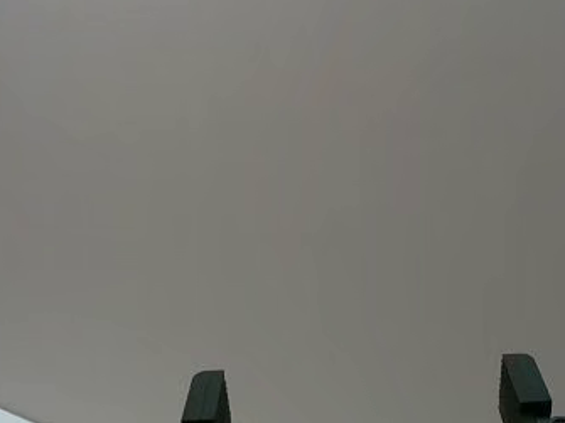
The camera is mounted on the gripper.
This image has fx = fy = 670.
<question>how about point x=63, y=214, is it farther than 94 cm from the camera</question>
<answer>nope</answer>
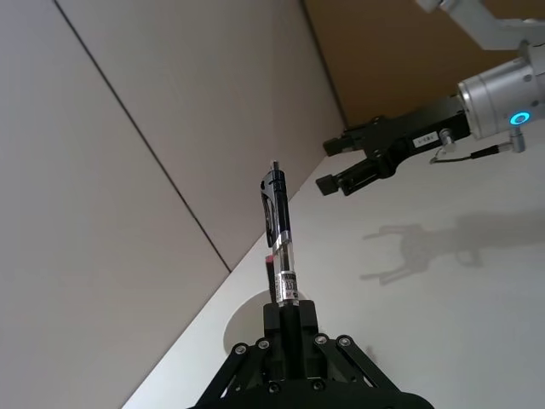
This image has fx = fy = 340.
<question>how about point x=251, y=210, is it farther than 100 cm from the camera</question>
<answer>nope</answer>
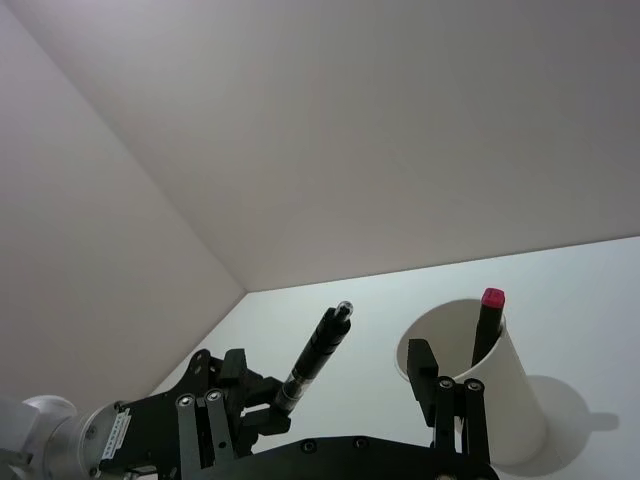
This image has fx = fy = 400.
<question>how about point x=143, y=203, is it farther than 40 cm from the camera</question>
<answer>yep</answer>
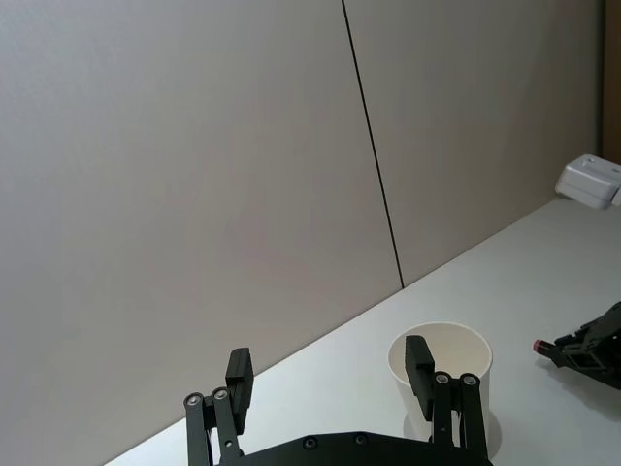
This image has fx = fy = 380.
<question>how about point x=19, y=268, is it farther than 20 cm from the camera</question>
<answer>yep</answer>
